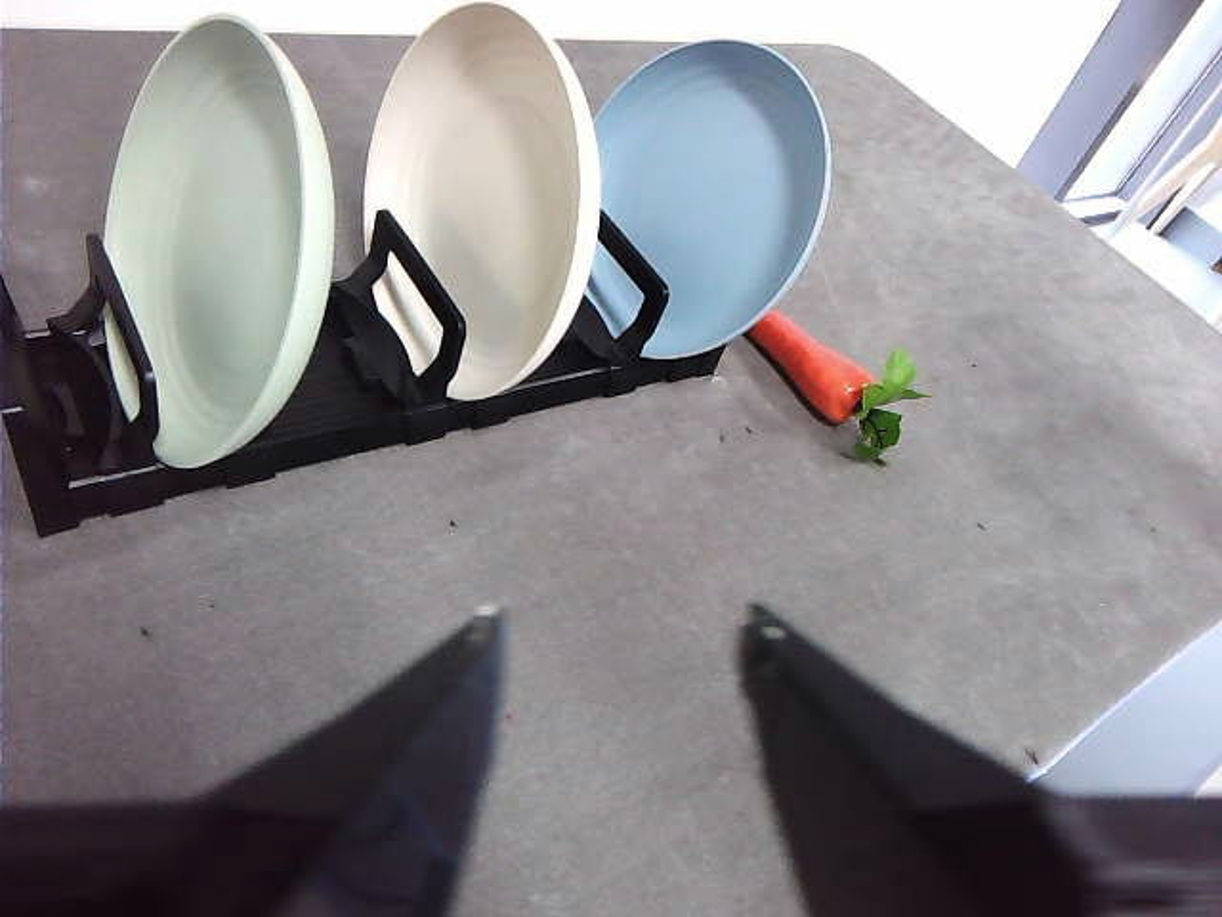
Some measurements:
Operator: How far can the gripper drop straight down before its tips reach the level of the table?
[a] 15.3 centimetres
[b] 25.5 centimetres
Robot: b
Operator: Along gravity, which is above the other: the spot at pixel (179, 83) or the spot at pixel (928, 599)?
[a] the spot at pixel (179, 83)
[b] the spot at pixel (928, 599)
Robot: a
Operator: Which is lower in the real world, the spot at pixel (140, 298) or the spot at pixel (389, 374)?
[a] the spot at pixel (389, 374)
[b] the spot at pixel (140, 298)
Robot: a
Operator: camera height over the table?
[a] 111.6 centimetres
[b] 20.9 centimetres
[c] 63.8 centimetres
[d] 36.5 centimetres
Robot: d
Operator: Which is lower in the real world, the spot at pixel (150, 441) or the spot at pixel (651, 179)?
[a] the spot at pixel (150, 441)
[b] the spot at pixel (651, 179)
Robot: a
